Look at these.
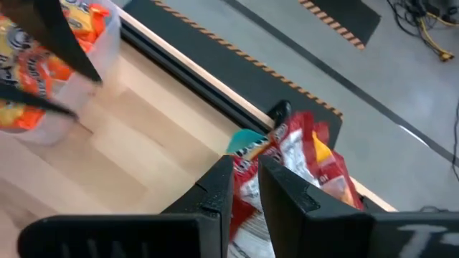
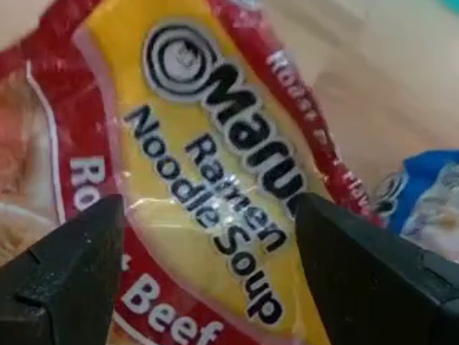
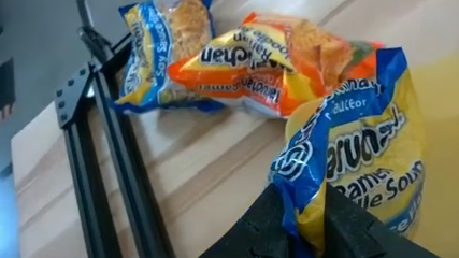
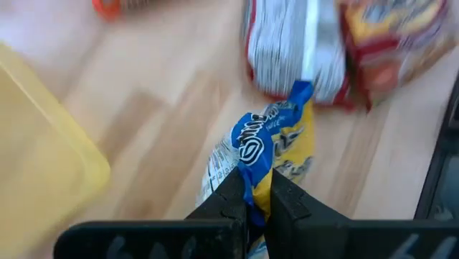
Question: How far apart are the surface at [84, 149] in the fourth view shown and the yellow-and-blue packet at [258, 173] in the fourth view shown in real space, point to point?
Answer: 19.5 cm

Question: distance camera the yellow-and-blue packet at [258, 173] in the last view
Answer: 9.0 cm

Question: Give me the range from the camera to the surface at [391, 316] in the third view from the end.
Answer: 7.6 cm

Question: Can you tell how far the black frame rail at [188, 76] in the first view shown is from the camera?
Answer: 32.9 cm

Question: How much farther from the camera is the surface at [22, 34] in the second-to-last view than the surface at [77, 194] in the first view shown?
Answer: 259.2 cm

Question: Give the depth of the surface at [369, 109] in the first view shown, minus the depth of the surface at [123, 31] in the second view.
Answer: 139.1 cm

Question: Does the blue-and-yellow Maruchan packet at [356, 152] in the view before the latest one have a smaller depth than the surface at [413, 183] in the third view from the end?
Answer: Yes

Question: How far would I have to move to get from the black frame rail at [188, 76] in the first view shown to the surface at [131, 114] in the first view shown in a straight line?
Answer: 9.1 cm

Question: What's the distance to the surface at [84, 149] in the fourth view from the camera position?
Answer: 21.7 cm

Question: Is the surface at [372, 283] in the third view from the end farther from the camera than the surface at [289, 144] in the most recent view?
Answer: No

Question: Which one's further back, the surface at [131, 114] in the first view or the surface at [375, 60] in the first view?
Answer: The surface at [375, 60] in the first view

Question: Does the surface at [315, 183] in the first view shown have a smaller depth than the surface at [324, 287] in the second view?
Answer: No

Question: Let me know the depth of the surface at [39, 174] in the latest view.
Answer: 20.9 cm

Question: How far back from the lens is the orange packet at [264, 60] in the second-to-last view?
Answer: 24.7 cm

